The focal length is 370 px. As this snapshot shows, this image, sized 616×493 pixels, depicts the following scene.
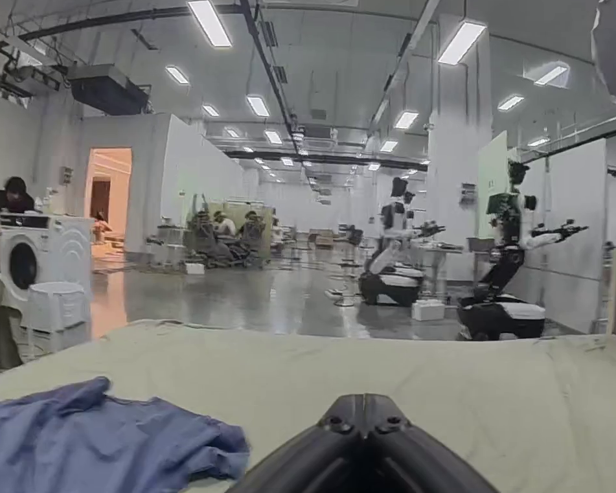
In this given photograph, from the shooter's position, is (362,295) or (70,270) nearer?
(70,270)

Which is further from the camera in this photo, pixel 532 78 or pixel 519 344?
pixel 532 78

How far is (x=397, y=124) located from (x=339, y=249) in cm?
313.3

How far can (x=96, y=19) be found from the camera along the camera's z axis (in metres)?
4.22

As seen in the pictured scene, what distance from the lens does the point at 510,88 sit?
772.9cm

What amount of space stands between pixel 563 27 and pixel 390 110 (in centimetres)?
444.4

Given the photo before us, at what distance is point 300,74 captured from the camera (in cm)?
890.9

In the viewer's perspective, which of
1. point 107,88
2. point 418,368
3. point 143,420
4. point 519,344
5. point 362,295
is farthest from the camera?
point 107,88

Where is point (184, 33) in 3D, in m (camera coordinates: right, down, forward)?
(-2.894, -4.649, 7.070)

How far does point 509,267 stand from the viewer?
104.63 inches

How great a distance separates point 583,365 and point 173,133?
772.3cm

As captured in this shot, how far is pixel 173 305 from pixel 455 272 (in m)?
3.99

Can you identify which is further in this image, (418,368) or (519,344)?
(519,344)

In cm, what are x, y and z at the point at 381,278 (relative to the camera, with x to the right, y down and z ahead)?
(86.8, 38.6, 427.8)

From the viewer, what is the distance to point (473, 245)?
3.84m

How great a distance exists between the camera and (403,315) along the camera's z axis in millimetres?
3815

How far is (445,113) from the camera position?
6.24m

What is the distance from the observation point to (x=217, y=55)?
7.83 metres

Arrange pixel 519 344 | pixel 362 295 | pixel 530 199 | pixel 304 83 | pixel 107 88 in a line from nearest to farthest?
pixel 519 344 → pixel 530 199 → pixel 362 295 → pixel 107 88 → pixel 304 83

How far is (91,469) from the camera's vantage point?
1.344 ft

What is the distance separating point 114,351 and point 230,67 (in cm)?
873.9

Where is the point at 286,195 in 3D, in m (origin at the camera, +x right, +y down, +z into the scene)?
(-0.507, -1.165, 8.487)

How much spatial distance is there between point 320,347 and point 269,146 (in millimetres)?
7897
